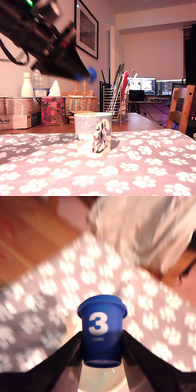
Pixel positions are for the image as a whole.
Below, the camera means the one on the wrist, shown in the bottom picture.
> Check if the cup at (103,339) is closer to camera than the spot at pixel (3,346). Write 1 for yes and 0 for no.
1
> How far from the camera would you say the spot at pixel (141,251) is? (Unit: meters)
It's roughly 0.55 m from the lens.
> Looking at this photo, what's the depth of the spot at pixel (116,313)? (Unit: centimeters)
The depth is 11 cm.
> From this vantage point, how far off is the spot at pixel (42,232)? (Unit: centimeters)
Somewhere near 43 cm.
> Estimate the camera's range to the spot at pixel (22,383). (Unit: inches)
About 2 in from the camera.
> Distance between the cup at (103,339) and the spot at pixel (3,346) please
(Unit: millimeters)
I get 213 mm.
